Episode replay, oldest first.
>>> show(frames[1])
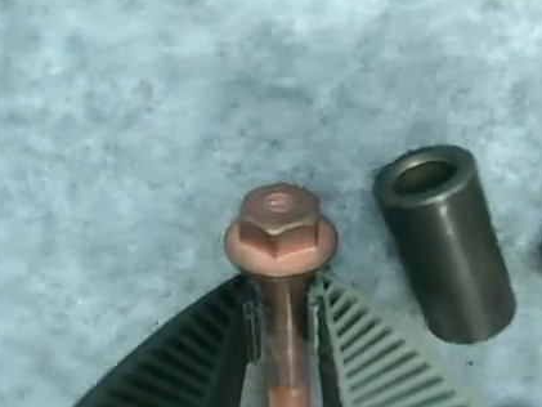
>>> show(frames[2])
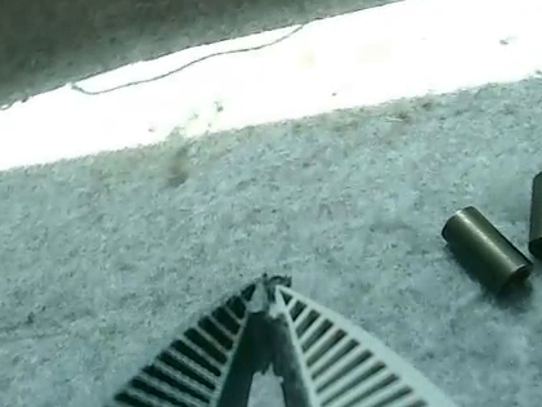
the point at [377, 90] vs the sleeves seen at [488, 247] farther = point at [377, 90]
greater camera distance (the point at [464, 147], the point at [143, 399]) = point at [464, 147]
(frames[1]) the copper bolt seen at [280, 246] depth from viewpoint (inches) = 3.9
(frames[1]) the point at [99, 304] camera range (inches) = 5.0
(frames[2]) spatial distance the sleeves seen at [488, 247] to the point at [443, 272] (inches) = 0.9
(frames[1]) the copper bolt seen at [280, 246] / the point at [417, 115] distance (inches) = 1.3
